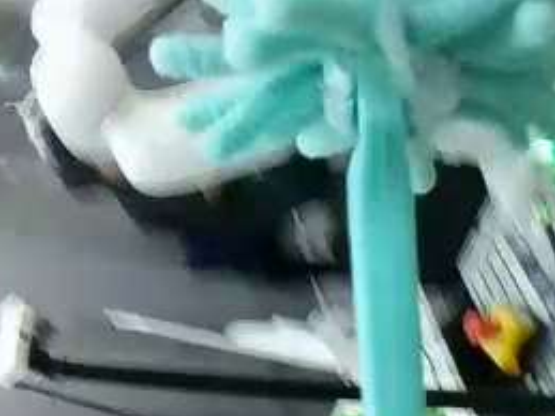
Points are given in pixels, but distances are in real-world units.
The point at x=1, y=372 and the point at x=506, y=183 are 72.1 centimeters apart.
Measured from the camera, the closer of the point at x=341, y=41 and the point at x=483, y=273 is the point at x=341, y=41.
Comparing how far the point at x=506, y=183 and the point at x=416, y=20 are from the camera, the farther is the point at x=506, y=183.
